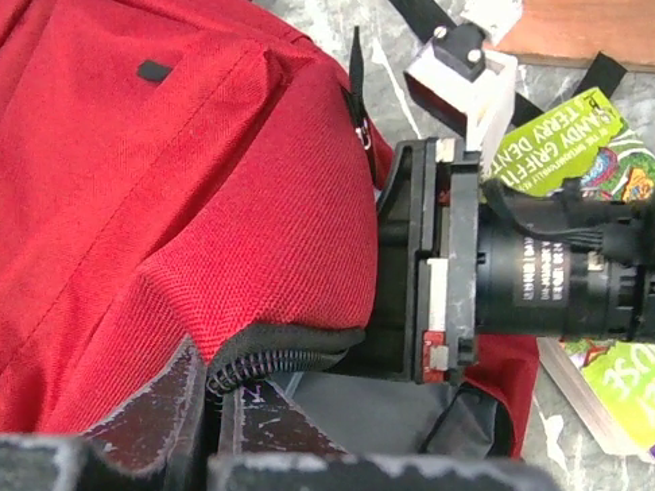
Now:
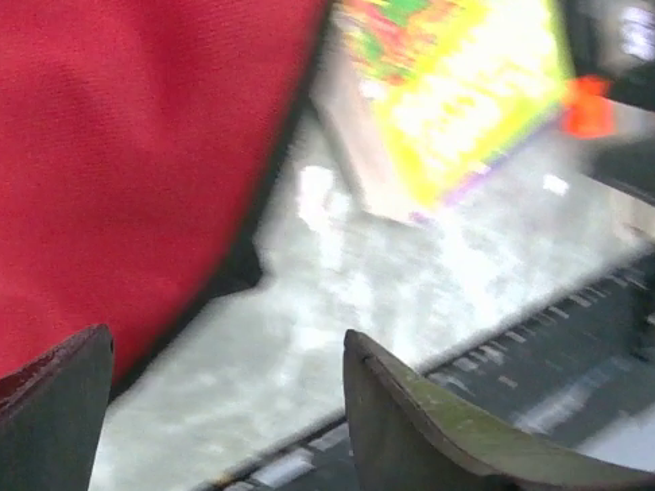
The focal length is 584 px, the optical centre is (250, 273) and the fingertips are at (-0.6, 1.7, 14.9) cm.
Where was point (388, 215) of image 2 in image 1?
[626, 454]
